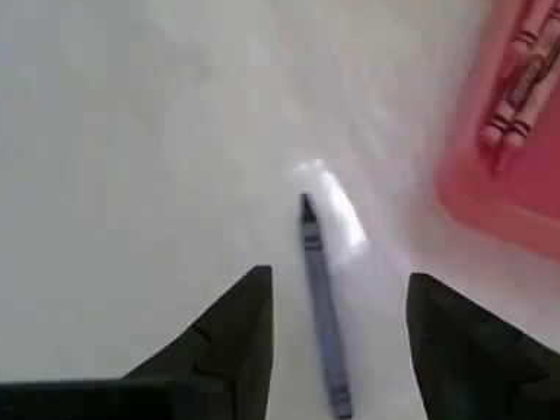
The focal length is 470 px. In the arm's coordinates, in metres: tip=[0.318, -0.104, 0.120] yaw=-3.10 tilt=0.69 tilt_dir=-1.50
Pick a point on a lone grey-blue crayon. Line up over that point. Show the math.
Lone grey-blue crayon: pixel (324, 306)
Going straight down, the gripper lands at: (325, 334)
Gap right in the image ≈ 0.000 m
Gap up in the image ≈ 0.013 m
Image right, in the arm's axes = (cos(yaw), sin(yaw)) = (cos(-3.10), sin(-3.10)) = (-0.999, -0.042)
Image up, in the arm's axes = (-sin(yaw), cos(yaw)) = (0.042, -0.999)
Move = gap right * image right + gap up * image up = 0.000 * (-0.999, -0.042) + 0.013 * (0.042, -0.999) = (0.001, -0.013) m
New position = tip + move = (0.318, -0.104) + (0.001, -0.013) = (0.319, -0.117) m
Length of the move = sqrt(0.001^2 + (-0.013)^2) = 0.013 m
Lined up before moving (within 0.02 m)? 0.013 < 0.02, so yes
